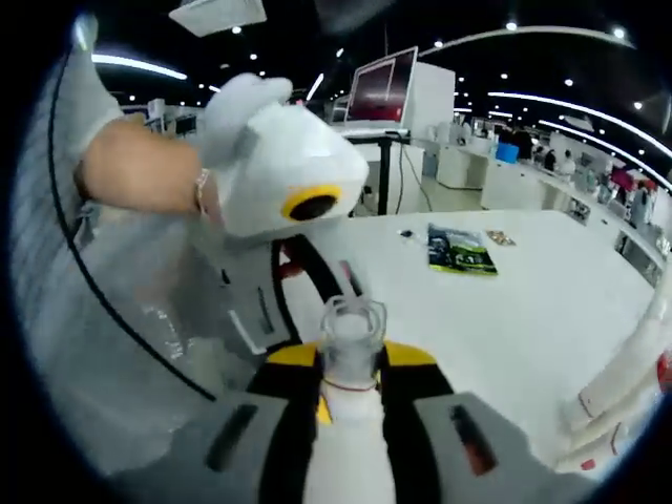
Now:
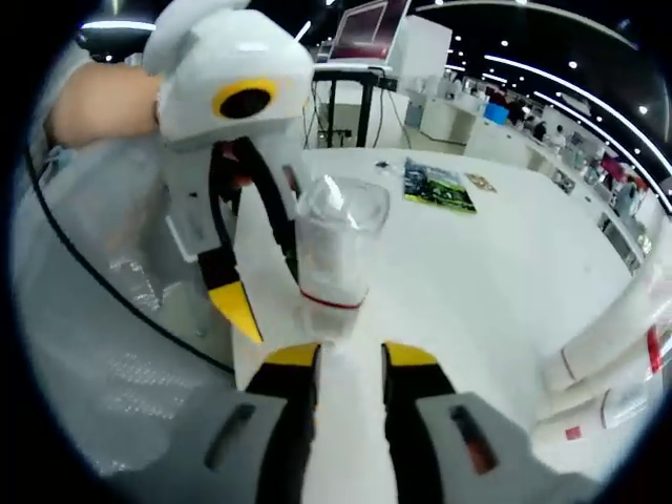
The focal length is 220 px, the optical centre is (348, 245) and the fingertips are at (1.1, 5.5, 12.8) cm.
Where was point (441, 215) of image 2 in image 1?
[465, 283]
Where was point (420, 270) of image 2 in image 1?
[448, 341]
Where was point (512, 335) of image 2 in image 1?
[533, 385]
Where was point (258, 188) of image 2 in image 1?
[312, 279]
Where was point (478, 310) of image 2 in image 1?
[501, 370]
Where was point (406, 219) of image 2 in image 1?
[432, 291]
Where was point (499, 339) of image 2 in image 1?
[520, 391]
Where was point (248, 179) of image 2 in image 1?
[298, 268]
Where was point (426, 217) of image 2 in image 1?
[451, 288]
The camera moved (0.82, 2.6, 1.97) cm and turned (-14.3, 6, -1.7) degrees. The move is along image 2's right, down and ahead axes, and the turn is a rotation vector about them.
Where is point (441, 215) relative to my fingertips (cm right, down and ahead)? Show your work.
Same point in image 1: (465, 283)
Lens distortion: too large to triangulate
Depth ≈ 28.1 cm
Right of the camera ≈ 12.8 cm
Down from the camera ≈ -4.1 cm
From the fingertips = (right, down, depth) − fingertips = (12.8, -4.1, 28.1) − (1.1, 5.5, 12.8) = (11.7, -9.6, 15.3) cm
If I closed now, would that point be between the fingertips? no
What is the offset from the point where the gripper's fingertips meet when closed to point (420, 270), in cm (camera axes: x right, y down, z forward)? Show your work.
Same point in image 1: (448, 341)
Lens distortion: too large to triangulate
Depth ≈ 20.8 cm
Right of the camera ≈ 7.1 cm
Down from the camera ≈ 2.4 cm
From the fingertips = (right, down, depth) − fingertips = (7.1, 2.4, 20.8) − (1.1, 5.5, 12.8) = (6.0, -3.1, 8.0) cm
If I closed now, would that point be between the fingertips? no
